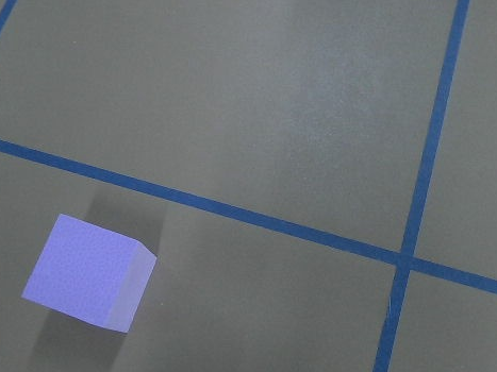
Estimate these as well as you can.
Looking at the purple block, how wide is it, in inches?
around 3 in
